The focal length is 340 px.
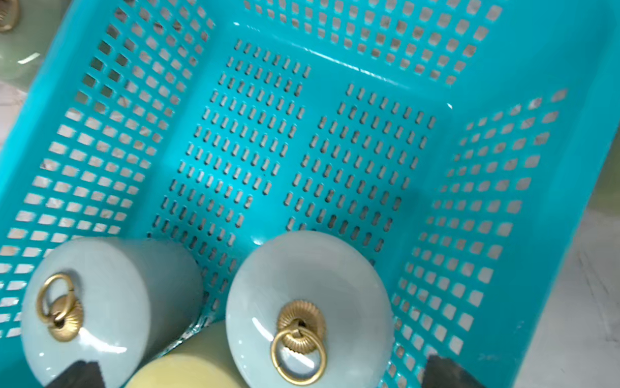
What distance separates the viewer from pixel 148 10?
0.674 ft

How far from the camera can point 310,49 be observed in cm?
26.9

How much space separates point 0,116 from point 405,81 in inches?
14.38

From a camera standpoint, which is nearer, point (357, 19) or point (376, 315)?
point (376, 315)

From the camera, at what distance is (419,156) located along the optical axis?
0.257m

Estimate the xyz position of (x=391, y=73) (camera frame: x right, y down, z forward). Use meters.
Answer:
(0.058, -0.082, 0.259)

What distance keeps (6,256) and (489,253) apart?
0.854ft

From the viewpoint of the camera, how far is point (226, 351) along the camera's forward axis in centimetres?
18.2

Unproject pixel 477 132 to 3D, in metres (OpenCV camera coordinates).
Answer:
(0.103, -0.036, 0.229)

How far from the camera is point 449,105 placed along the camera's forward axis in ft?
0.841

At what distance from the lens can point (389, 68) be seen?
0.841ft

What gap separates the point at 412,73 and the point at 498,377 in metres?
0.181

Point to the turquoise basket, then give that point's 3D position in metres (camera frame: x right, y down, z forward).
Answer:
[608, 37], at (0.120, -0.060, 0.155)

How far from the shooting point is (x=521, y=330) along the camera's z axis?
0.146 m

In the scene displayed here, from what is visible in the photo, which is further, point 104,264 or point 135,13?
point 135,13

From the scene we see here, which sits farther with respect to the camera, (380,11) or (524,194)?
(380,11)

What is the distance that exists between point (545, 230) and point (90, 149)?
243mm

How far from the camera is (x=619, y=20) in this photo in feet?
0.508
